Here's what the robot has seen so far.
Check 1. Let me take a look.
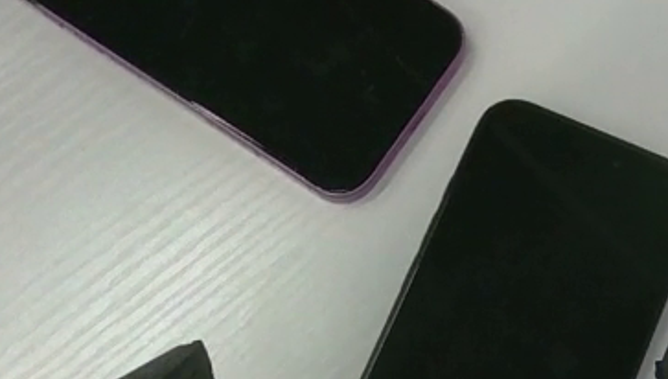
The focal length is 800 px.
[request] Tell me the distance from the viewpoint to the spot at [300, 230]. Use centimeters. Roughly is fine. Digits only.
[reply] 24
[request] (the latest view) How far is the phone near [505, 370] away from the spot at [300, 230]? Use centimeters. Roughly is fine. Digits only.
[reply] 7
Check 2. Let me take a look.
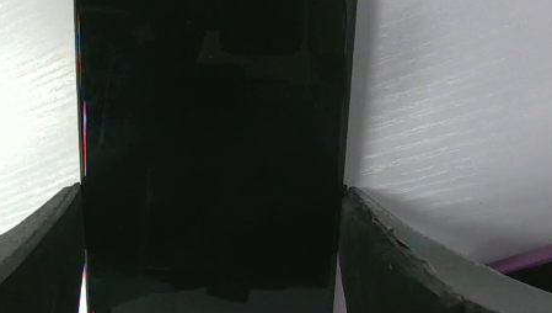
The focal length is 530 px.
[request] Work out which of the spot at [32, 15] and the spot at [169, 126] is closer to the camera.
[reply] spot at [169, 126]
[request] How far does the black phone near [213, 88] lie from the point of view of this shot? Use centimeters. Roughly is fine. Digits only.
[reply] 13
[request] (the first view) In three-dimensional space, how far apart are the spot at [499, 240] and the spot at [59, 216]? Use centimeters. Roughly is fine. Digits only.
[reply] 13
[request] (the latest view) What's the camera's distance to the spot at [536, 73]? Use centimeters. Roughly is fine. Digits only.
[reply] 14
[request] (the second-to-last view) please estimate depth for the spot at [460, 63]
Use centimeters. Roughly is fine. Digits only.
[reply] 25
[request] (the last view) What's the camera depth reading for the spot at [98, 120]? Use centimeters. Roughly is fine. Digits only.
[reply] 14
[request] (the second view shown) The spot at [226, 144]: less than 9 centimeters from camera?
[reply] No.
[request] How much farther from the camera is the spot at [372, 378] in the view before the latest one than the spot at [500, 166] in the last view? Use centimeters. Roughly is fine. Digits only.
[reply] 8
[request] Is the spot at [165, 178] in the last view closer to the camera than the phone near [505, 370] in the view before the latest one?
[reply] Yes.
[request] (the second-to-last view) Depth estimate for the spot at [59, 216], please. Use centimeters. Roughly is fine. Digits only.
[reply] 25
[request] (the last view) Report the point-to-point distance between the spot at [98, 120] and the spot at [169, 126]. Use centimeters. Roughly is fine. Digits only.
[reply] 2
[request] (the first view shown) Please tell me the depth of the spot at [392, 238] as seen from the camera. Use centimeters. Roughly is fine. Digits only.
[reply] 24
